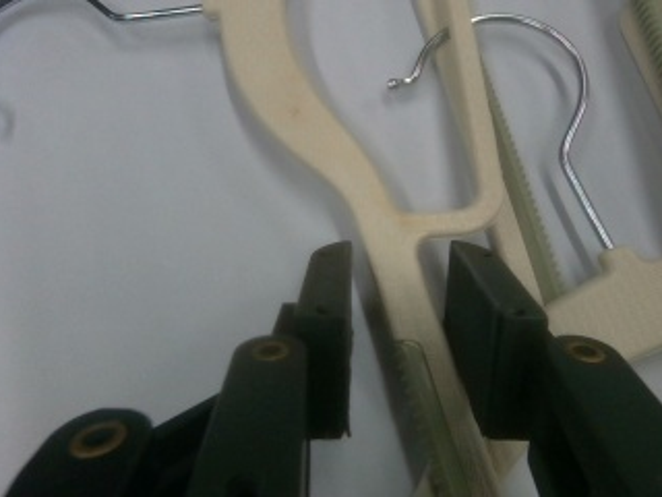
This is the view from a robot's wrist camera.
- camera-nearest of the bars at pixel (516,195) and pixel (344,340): pixel (344,340)
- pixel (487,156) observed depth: 116 millimeters
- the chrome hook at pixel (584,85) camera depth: 122 millimeters
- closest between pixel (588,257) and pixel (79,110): pixel (588,257)
